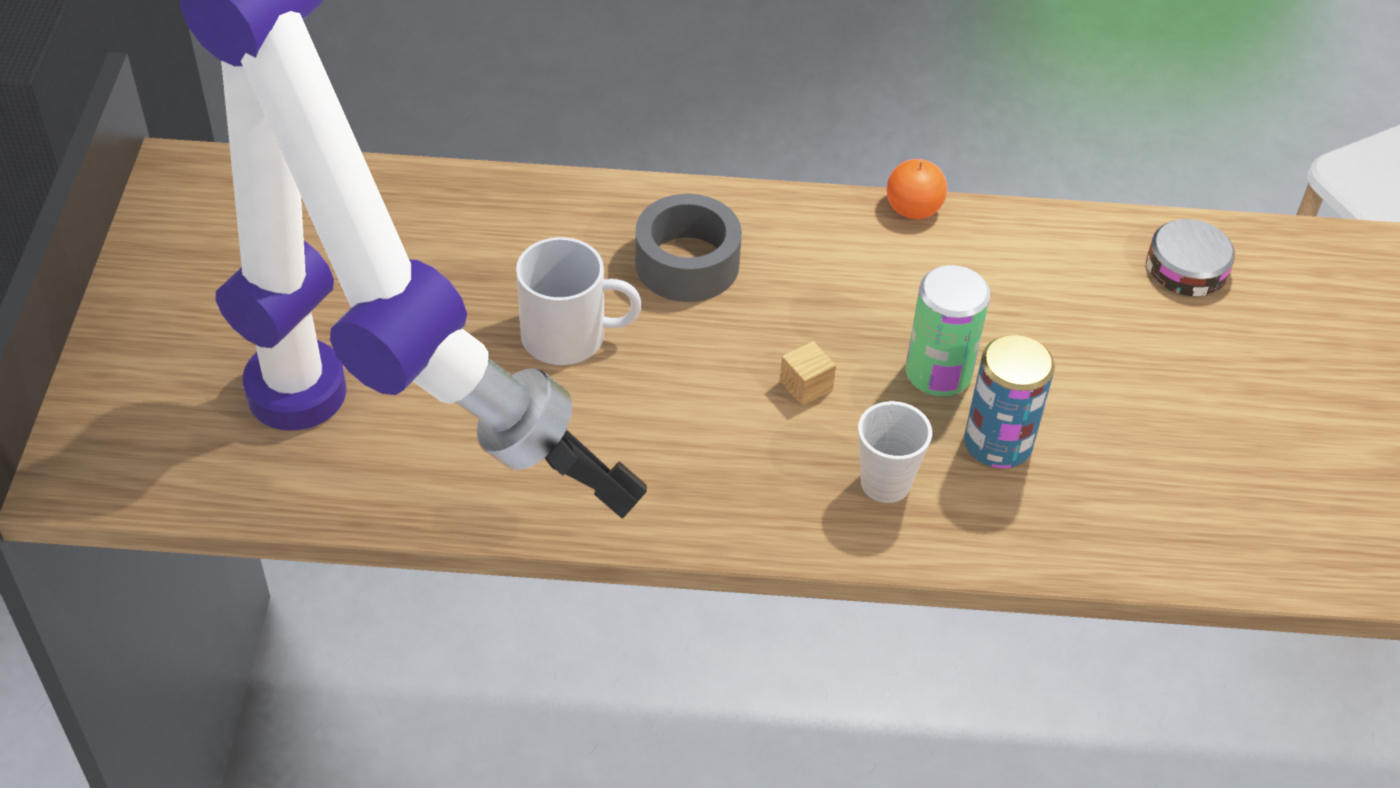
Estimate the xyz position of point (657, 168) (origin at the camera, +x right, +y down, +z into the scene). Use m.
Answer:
(-0.076, -0.404, 3.299)

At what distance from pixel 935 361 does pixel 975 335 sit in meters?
0.047

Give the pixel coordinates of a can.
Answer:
(947, 330)

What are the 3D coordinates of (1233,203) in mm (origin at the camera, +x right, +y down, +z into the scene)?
(951, -340, 3286)

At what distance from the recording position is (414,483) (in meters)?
1.701

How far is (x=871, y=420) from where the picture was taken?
5.515 ft

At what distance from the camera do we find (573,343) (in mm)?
1779

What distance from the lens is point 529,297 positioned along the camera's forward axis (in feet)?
5.713

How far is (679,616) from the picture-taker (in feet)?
8.818

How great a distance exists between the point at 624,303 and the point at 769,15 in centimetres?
186.2

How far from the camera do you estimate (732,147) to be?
334.1 cm

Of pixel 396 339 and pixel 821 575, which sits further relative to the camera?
pixel 821 575

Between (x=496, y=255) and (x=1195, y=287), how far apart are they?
712 millimetres

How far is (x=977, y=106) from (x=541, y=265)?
1815 millimetres

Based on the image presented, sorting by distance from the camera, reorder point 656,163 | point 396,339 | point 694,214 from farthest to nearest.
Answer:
point 656,163
point 694,214
point 396,339

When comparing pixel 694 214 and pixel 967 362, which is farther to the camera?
pixel 694 214

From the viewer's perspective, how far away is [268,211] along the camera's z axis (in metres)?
1.529

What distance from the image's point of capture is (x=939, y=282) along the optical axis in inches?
67.64
